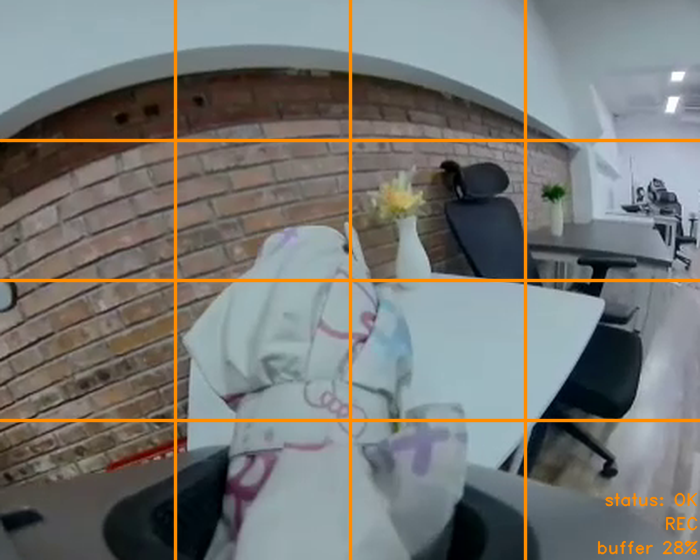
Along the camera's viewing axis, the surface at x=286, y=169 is 66.2cm out.
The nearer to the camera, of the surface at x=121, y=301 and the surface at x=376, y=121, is the surface at x=121, y=301.
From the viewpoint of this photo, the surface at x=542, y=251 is 107.4cm away.
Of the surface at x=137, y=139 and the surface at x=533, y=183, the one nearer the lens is the surface at x=137, y=139.
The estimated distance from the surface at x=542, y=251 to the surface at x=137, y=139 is 153.2cm.
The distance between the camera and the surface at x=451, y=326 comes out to 47.0cm.
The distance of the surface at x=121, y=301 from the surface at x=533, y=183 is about 218.4cm.
